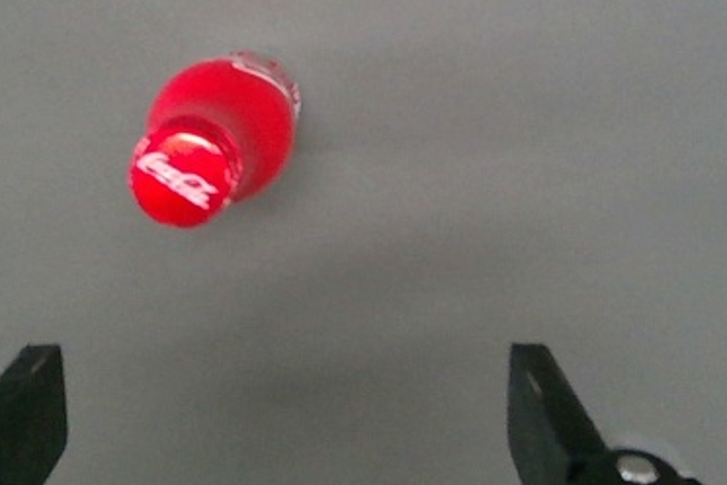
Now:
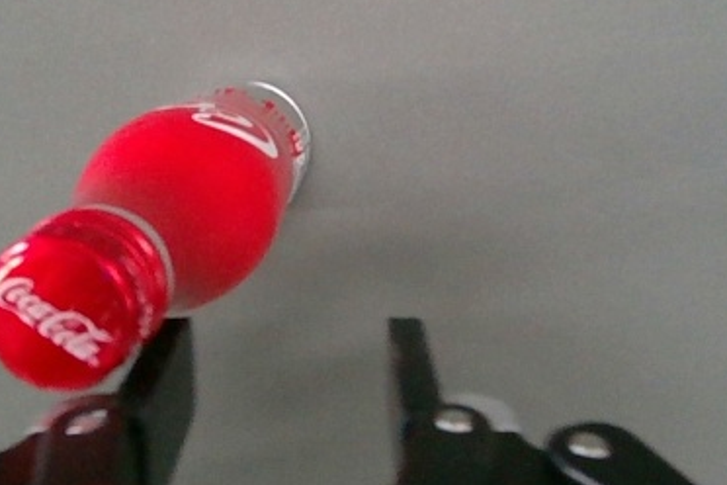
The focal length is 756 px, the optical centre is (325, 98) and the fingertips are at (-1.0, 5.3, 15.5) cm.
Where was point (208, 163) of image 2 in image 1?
[248, 91]
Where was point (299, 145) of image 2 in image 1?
[296, 96]
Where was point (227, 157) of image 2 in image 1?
[258, 88]
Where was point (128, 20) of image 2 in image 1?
out of view
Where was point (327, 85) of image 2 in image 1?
[314, 50]
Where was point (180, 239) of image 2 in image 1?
[245, 141]
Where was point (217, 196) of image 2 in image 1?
[257, 114]
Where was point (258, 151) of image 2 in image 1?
[279, 92]
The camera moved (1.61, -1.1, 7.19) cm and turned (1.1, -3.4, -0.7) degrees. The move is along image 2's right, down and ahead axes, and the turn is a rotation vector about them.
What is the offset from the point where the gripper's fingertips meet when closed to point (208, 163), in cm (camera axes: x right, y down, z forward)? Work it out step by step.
Match in image 1: (248, 91)
Lens distortion: small
With the camera's turn undone = (248, 91) rotated by (-1.1, 3.4, 0.7) degrees = (293, 105)
Shift in x = 293 − 208 = 85 px
Pixels from centre = 293 − 325 = -32 px
Depth = (focal length × move right − pixels from centre × move ahead) / shift = (756 × 1.61 − (-32) × 7.19) / 85 = (1217.16 − (-230.08)) / 85 = 1447.24 / 85 = 17.0 cm
Right of the camera = (x − centre x) × depth / focal length = (208 − 325) × 17.0 / 756 = -2.6 cm
Down from the camera = (y − centre y) × depth / focal length = (163 − 98) × 17.0 / 756 = 1.5 cm
From the fingertips = (right, down, depth) − fingertips = (-2.6, 1.5, 17.0) − (-1.0, 5.3, 15.5) = (-1.6, -3.8, 1.5) cm
If I closed now, would that point be between the fingertips? no
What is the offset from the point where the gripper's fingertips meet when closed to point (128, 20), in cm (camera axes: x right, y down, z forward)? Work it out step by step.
Match in image 1: out of view, so can't triangulate
Estimated depth ≈ 29.6 cm
Right of the camera = (x − centre x) × depth / focal length = (128 − 325) × 29.6 / 756 = -7.7 cm
Down from the camera = (y − centre y) × depth / focal length = (20 − 98) × 29.6 / 756 = -3.1 cm
From the fingertips = (right, down, depth) − fingertips = (-7.7, -3.1, 29.6) − (-1.0, 5.3, 15.5) = (-6.7, -8.4, 14.1) cm
If I closed now, would that point be between the fingertips? no
